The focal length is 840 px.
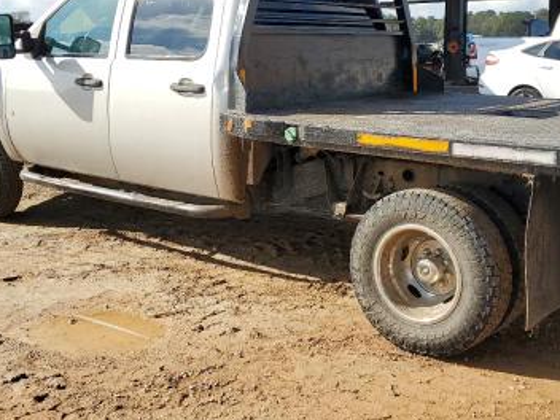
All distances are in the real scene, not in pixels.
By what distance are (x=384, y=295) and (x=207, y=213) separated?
1.40 meters

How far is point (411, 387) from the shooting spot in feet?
12.7

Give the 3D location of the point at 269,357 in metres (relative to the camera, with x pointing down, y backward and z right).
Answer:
(0.73, -4.26, -0.05)

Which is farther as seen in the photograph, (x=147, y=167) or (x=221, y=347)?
(x=147, y=167)

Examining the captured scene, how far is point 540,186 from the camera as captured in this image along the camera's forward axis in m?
3.66

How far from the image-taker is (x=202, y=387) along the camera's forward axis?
12.8 ft

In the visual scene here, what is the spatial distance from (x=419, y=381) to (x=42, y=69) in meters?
3.79

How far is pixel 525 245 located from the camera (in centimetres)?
366

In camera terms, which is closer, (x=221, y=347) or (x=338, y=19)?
(x=221, y=347)

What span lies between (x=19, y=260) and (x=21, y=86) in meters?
1.35

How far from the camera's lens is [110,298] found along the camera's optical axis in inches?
205

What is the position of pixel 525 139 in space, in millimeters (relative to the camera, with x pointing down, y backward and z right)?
(-320, -3741, 1114)

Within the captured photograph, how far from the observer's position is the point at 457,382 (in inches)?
154

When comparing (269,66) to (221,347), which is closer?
(221,347)

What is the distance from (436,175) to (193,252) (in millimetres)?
2343

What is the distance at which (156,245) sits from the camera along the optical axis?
636 cm

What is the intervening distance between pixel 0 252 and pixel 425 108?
3198 millimetres

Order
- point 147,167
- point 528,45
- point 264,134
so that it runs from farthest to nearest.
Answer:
point 528,45, point 147,167, point 264,134

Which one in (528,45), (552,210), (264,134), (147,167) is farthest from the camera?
(528,45)

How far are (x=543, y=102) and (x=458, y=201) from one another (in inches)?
87.1

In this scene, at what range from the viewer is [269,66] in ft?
17.3

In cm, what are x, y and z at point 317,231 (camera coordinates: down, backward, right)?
(17, -661, 30)

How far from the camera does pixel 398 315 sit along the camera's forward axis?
424 centimetres
